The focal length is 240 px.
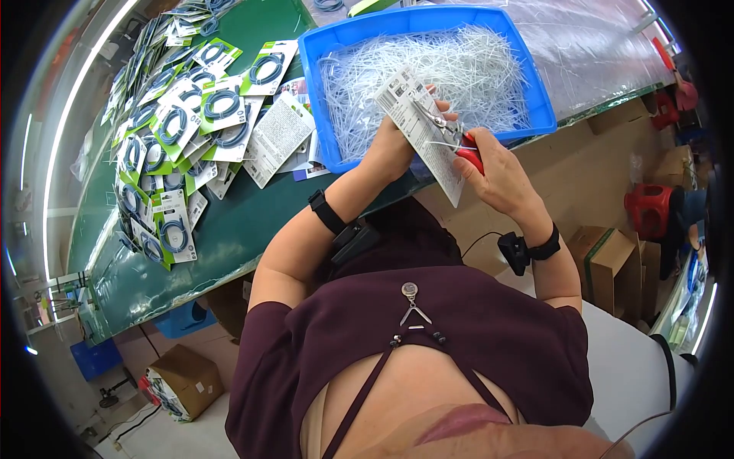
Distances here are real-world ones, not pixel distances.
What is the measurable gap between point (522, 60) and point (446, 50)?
0.17 m

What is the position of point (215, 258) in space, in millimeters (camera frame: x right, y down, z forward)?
(-358, 81, 473)

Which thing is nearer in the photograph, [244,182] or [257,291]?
[257,291]

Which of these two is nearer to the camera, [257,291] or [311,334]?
[311,334]

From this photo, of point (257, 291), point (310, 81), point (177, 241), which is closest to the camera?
point (257, 291)

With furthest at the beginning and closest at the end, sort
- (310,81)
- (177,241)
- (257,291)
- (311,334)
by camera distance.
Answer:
(177,241)
(310,81)
(257,291)
(311,334)

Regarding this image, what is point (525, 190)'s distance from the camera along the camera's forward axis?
24.5 cm

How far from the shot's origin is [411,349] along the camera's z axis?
18.8cm

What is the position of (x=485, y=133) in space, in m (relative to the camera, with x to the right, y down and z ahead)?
(0.155, -0.116, 0.258)

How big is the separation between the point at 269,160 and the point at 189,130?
7.29 inches

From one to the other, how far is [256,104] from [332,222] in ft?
1.05

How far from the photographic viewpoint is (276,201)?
441 millimetres

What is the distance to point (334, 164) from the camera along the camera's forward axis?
0.36m

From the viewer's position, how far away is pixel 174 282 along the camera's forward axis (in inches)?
19.76

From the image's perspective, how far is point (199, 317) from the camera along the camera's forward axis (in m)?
1.05

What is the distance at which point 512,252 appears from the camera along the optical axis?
0.30 meters

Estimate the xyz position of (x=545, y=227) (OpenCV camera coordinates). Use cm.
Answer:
(24.1, 0.4, 24.6)

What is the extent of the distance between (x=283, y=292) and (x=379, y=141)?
23.4cm

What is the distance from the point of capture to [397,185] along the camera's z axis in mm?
410

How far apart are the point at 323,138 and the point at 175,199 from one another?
1.294 feet

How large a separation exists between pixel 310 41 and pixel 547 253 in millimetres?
536

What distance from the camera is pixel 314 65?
0.36m
